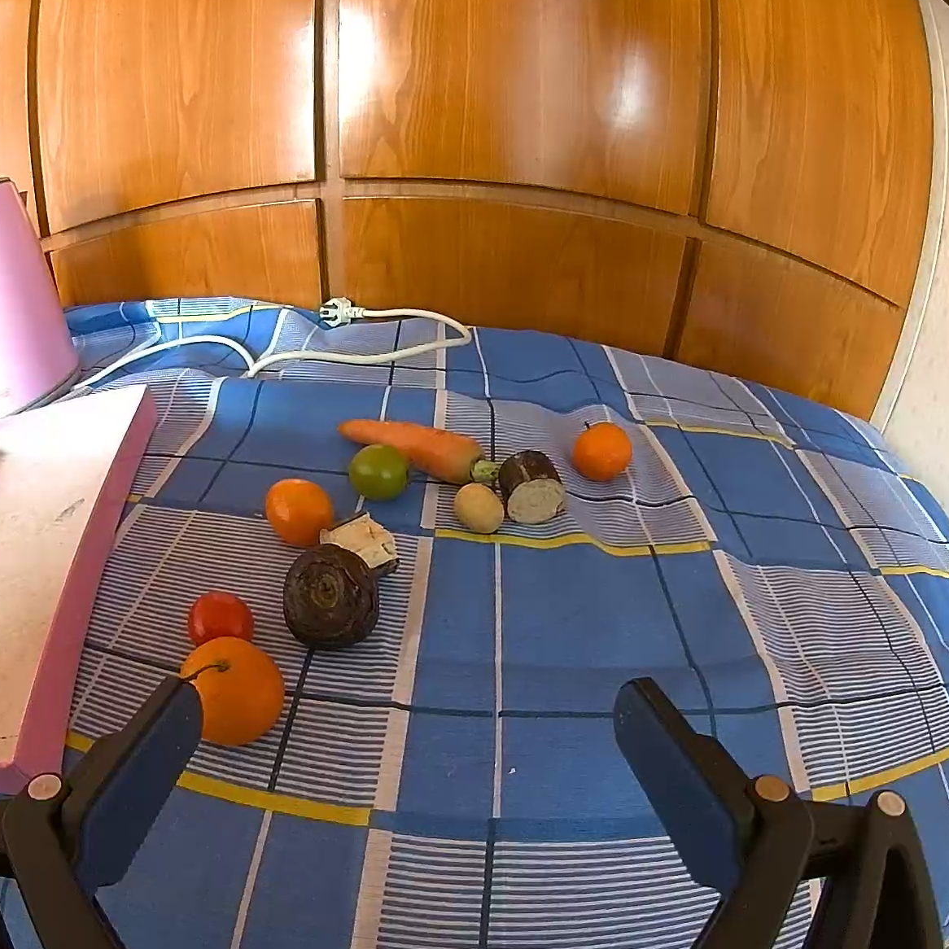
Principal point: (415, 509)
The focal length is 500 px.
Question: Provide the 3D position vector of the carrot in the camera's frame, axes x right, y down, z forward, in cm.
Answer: (2.6, -4.3, 29.2)

